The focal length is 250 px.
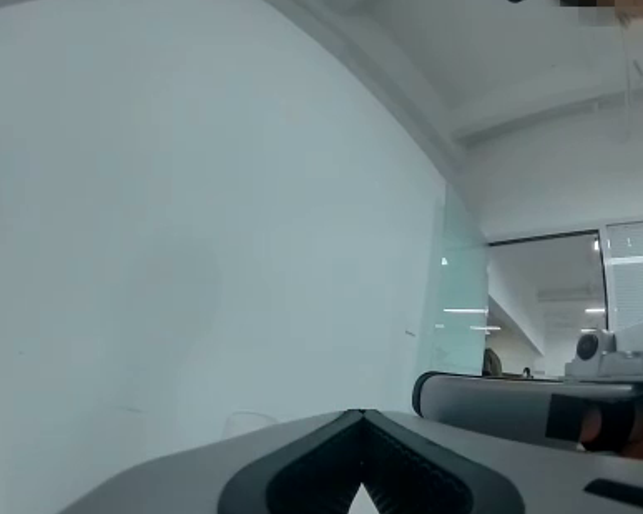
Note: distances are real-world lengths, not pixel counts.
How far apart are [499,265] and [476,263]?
4.396 ft

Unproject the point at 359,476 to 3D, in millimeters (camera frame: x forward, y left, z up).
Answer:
(86, -14, -97)

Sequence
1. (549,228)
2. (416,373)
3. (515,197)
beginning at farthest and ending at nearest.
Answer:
(515,197) > (549,228) > (416,373)

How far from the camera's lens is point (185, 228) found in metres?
0.636

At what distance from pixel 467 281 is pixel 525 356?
442.2cm

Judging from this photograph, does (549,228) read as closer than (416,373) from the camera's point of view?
No

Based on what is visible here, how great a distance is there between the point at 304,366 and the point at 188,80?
3.178 feet

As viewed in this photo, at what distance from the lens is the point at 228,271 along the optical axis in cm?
68.9

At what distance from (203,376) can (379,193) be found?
98.5cm

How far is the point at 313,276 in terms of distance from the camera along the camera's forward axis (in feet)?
2.779

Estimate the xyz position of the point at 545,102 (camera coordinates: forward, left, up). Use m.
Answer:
(1.438, -1.781, 1.365)

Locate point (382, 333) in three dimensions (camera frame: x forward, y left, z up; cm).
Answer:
(101.2, -26.0, -32.7)

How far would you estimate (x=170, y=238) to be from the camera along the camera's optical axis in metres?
0.610

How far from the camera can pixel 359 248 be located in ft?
3.274

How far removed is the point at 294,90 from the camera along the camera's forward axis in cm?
90.2

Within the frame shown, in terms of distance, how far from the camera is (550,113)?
1.538m

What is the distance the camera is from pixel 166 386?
1.768 ft

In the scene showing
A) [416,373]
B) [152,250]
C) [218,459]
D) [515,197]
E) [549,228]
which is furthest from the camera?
[515,197]

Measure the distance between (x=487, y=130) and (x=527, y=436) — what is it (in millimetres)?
2780

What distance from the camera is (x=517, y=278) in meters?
2.754

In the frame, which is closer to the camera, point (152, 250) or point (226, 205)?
point (152, 250)

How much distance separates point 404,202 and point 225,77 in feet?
3.109

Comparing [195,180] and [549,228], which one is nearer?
[195,180]
